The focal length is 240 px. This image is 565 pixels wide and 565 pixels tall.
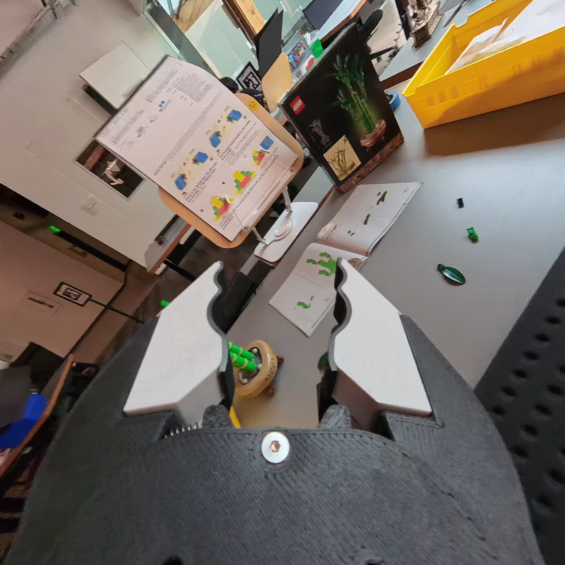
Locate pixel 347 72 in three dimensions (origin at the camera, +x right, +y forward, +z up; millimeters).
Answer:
(137, 497, 440)

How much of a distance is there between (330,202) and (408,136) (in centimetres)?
24.3

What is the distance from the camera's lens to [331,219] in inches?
24.60

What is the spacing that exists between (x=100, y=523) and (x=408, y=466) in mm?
57

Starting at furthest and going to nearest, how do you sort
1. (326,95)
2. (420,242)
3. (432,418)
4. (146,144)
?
(146,144) > (326,95) > (420,242) > (432,418)

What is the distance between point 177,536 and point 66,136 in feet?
16.34

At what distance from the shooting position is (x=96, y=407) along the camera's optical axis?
0.06m

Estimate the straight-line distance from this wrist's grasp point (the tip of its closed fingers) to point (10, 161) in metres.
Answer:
4.99

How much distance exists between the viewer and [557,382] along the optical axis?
0.705 ft

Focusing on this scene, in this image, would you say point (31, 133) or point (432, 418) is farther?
point (31, 133)

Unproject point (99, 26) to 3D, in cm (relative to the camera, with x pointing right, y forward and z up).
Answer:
(-247.7, 321.6, 347.9)

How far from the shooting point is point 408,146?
58.0cm

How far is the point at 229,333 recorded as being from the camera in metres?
0.65

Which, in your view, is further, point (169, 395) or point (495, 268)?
point (495, 268)

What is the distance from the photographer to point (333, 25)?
2.04m

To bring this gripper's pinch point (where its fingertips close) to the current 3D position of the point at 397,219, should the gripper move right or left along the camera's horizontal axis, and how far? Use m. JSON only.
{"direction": "right", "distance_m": 0.231}

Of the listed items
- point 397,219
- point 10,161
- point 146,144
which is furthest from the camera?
point 10,161

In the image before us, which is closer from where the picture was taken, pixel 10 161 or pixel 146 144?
pixel 146 144

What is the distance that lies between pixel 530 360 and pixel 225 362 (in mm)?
311

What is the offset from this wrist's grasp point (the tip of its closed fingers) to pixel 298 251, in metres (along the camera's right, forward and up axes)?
(0.045, 0.492, 0.071)

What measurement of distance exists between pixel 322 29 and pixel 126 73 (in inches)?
113.97

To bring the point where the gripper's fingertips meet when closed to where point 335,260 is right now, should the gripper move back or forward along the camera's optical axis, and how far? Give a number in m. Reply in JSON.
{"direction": "forward", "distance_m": 0.365}

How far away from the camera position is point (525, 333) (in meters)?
0.25

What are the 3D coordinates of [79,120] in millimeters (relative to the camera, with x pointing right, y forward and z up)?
(-2889, 3375, 2302)

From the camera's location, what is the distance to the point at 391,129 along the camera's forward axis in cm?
57.8

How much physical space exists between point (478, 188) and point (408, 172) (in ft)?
0.54

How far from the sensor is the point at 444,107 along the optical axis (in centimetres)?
50.2
